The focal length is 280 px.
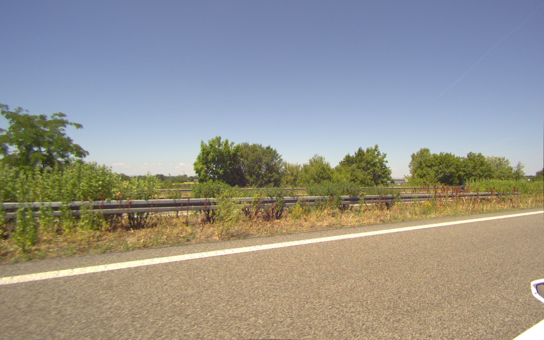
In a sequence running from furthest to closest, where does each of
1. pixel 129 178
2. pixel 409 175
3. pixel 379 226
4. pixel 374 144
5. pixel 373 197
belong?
pixel 409 175, pixel 374 144, pixel 373 197, pixel 379 226, pixel 129 178

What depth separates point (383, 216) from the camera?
31.6ft

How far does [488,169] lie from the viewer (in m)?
65.3

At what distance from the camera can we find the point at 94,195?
21.1ft

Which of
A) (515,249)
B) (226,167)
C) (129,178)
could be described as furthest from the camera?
(226,167)

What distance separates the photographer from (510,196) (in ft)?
48.1

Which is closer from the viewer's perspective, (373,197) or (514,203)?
(373,197)

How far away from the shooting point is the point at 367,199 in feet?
35.7

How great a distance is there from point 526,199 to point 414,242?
1584cm

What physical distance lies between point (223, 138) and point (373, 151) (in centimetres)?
2758

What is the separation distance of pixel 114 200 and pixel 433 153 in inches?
2551

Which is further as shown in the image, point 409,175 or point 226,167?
point 409,175

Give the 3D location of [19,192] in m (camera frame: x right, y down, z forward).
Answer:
(-5.01, 0.39, 5.50)

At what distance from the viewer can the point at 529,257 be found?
515cm

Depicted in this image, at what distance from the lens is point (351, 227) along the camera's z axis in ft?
25.0

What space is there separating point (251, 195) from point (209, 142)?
24.5 m

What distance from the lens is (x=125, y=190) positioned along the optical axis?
7.20 meters

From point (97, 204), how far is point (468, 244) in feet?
26.9

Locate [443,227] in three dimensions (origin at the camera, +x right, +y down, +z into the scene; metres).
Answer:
(4.76, 1.51, 7.85)

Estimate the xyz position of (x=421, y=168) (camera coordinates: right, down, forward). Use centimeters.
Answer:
(3178, -78, 6023)

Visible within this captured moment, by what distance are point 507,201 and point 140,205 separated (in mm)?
16853

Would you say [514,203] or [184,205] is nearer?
[184,205]

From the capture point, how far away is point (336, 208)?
940 centimetres
